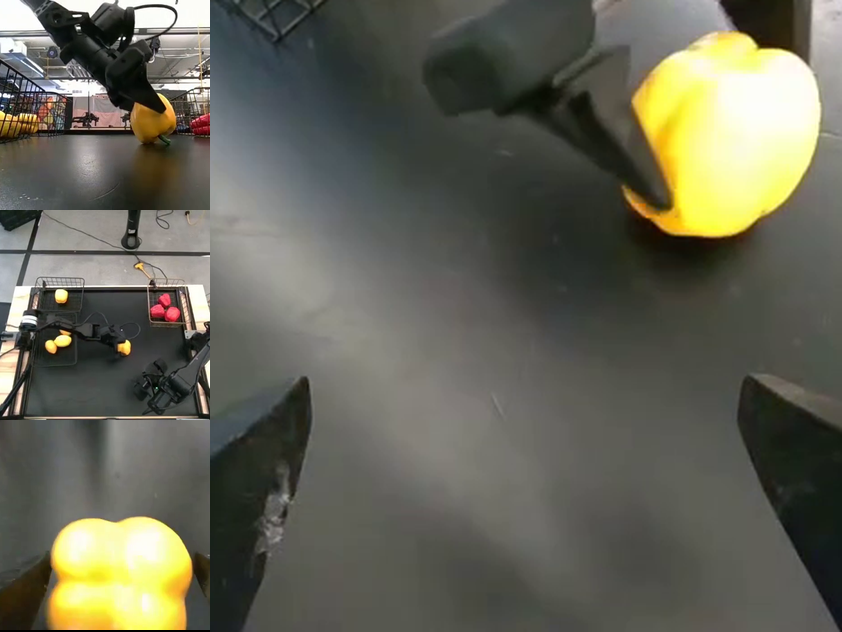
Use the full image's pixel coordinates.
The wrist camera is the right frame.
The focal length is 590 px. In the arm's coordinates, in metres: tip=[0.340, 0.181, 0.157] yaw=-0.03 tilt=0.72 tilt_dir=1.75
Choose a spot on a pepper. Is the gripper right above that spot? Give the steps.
Pepper: pixel (725, 134)
Going straight down, the gripper lands at: (582, 478)
Gap right in the image ≈ 0.066 m
Gap up in the image ≈ 0.128 m
Image right, in the arm's axes = (cos(yaw), sin(yaw)) = (cos(-0.03), sin(-0.03)) = (1.000, -0.030)
Image up, in the arm's axes = (-sin(yaw), cos(yaw)) = (0.030, 1.000)
Move = gap right × image right + gap up × image up = 0.066 × (1.000, -0.030) + 0.128 × (0.030, 1.000) = (0.070, 0.126) m
Target = tip + move = (0.340, 0.181) + (0.070, 0.126) = (0.410, 0.307) m
Distance to move = √(0.070² + 0.126²) = 0.144 m
Lined up (within 0.02 m)? 0.144 ≥ 0.02, so no
